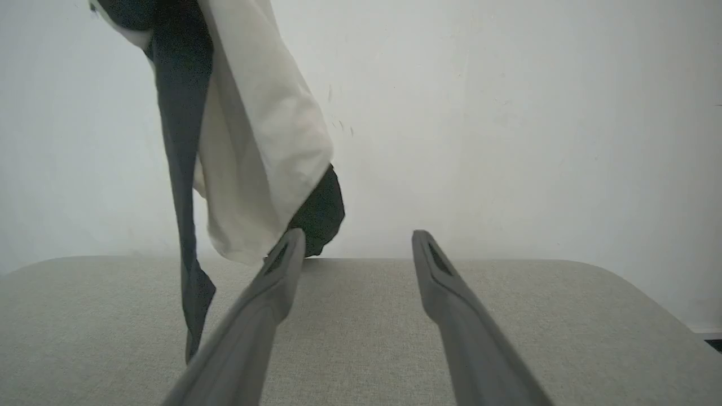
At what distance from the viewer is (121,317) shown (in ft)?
1.077

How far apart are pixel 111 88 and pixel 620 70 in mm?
914

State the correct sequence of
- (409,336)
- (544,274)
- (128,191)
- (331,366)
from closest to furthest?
(331,366) < (409,336) < (544,274) < (128,191)

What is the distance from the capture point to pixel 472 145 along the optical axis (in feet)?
1.633

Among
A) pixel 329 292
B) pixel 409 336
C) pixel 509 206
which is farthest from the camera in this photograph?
pixel 509 206

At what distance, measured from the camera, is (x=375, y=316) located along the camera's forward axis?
0.321 meters

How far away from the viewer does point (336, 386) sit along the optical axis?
23.9cm

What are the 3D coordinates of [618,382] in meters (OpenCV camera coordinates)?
(0.232, 0.160, 0.235)

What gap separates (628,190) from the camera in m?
0.498

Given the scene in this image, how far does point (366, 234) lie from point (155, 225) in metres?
0.497

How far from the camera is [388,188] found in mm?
547

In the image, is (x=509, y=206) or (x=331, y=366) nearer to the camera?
(x=331, y=366)

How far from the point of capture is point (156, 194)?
61.1cm

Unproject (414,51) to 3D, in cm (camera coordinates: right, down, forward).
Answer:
(9.1, -24.7, 45.0)

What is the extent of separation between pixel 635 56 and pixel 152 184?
36.68 inches

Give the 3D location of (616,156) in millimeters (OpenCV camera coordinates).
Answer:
(456, -83, 477)

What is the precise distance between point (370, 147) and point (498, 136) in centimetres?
22.6

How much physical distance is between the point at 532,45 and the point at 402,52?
0.204 metres

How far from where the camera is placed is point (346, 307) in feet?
1.101

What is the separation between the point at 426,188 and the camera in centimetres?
53.9

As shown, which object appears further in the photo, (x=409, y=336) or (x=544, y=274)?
(x=544, y=274)

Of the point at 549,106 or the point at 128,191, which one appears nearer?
the point at 549,106

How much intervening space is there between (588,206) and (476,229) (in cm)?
20.9
